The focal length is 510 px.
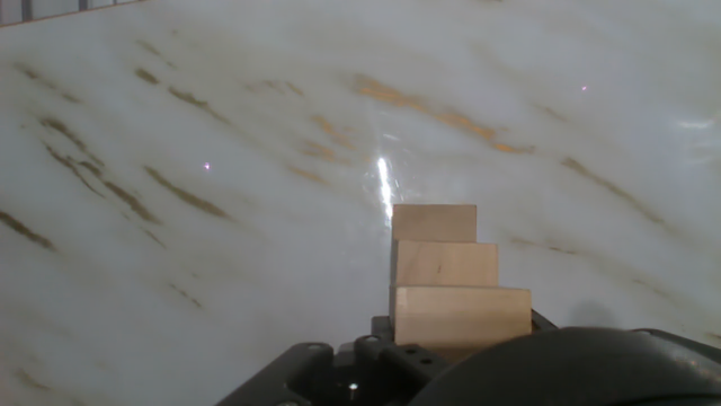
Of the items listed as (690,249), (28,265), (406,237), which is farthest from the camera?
(28,265)

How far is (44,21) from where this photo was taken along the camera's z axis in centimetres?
37.6

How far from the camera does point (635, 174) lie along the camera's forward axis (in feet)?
1.10

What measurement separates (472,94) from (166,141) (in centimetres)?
21.6

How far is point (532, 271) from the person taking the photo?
33.3cm

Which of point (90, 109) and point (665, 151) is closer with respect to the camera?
point (665, 151)

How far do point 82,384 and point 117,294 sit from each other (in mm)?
62

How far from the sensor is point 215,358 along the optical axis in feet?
1.11

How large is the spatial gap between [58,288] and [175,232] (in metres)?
0.09

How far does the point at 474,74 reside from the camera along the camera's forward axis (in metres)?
0.35

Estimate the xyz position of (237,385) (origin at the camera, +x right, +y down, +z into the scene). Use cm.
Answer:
(-8.6, 11.8, 33.5)

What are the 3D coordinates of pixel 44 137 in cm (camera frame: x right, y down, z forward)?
(-23.0, -4.8, 36.4)

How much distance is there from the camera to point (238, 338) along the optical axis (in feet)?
1.11

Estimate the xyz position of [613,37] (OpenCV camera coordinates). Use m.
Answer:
(0.167, -0.114, 0.349)

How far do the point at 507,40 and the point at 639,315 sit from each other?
201 millimetres

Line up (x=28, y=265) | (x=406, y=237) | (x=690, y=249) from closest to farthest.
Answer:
(x=406, y=237) → (x=690, y=249) → (x=28, y=265)

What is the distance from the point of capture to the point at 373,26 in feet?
1.18

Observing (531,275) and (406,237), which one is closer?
(406,237)

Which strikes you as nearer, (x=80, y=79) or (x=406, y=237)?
(x=406, y=237)

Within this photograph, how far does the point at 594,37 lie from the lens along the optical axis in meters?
0.35

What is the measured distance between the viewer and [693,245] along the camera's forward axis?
32.9cm

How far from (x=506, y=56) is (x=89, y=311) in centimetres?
33.3
